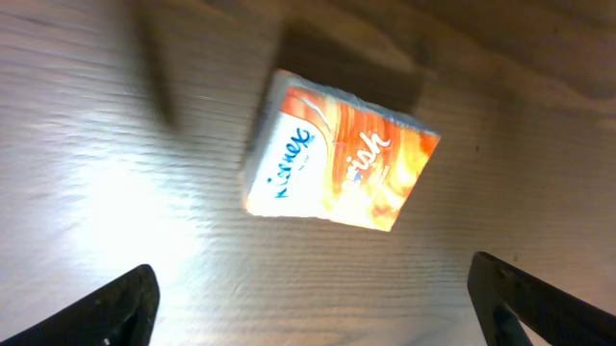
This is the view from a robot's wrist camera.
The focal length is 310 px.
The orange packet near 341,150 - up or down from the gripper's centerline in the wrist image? up
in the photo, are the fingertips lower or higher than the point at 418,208 lower
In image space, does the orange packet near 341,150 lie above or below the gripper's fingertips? above
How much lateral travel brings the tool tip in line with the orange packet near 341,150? 0.014 meters to the right
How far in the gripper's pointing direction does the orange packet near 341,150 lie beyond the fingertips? 0.042 meters
